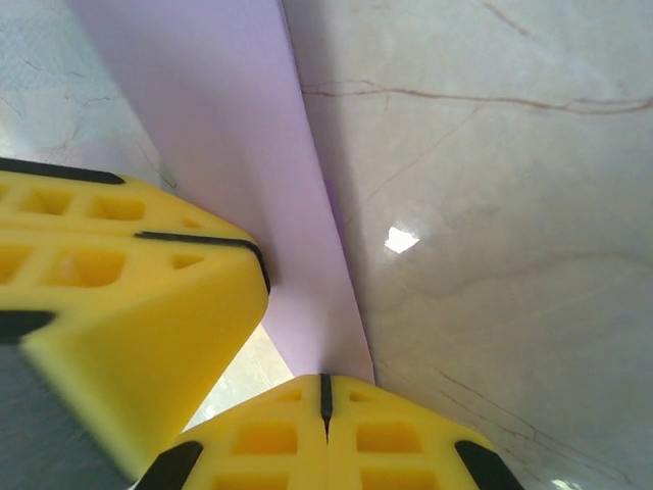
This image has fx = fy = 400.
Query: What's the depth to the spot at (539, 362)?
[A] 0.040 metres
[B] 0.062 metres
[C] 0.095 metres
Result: [B] 0.062 metres
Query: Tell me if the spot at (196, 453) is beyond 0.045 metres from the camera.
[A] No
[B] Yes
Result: [B] Yes
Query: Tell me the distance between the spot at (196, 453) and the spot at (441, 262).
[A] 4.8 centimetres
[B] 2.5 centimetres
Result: [A] 4.8 centimetres
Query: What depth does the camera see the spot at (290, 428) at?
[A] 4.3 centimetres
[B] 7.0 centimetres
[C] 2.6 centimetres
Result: [B] 7.0 centimetres
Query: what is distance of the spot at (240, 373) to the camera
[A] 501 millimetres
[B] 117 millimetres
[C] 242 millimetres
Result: [B] 117 millimetres
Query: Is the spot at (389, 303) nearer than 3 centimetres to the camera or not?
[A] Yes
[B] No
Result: [B] No
